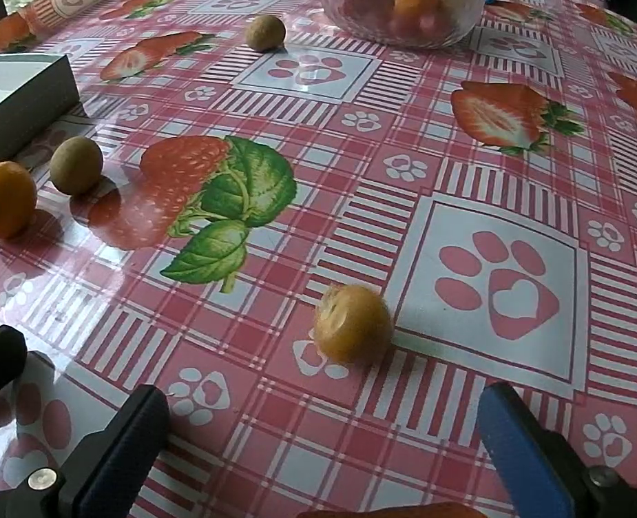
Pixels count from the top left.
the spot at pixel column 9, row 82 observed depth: 10.2 inches.
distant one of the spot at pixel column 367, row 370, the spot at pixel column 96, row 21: The spot at pixel column 96, row 21.
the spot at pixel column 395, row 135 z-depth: 7.9 inches.
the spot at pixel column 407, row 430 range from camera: 4.4 inches.
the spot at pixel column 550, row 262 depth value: 5.9 inches.
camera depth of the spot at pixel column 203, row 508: 3.9 inches.
